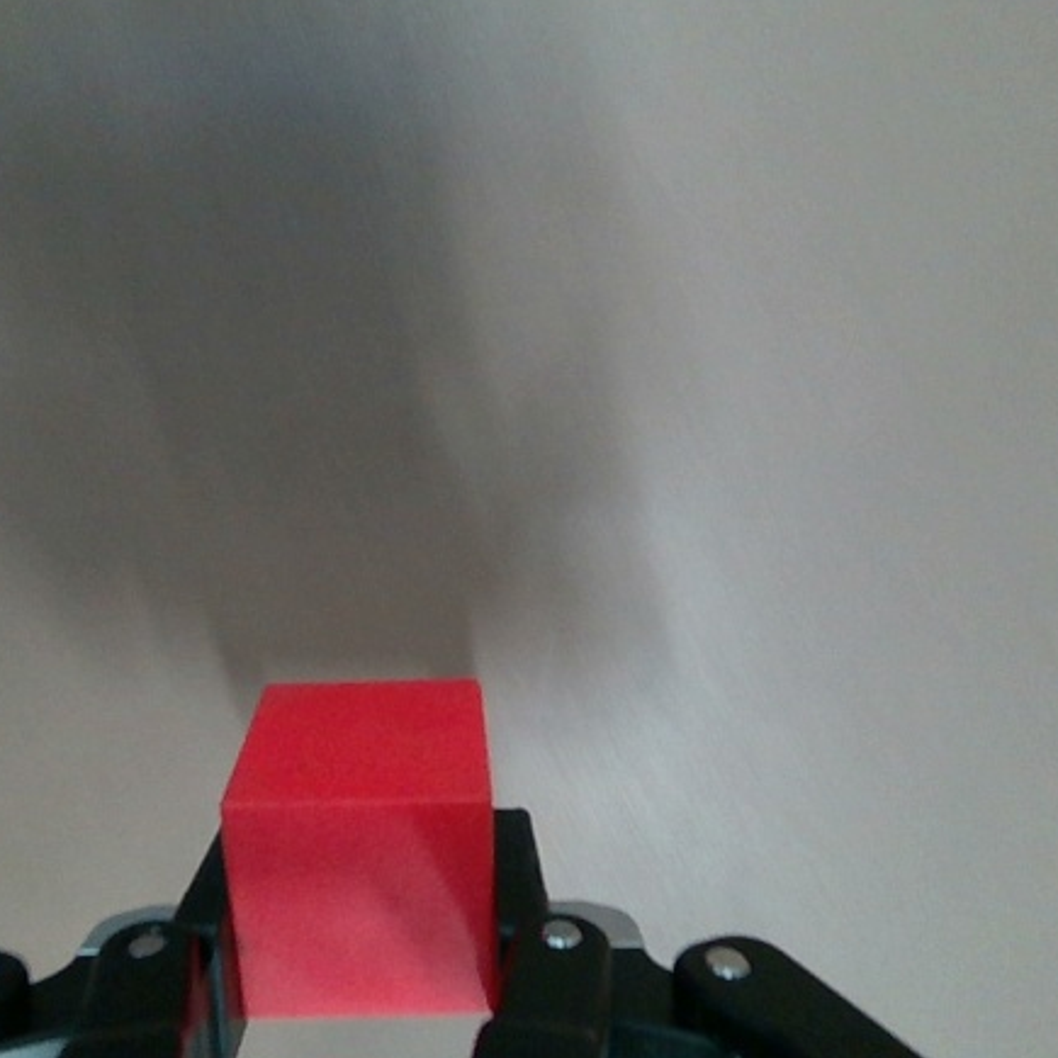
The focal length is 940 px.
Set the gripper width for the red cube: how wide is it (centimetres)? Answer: It's about 3 cm across.
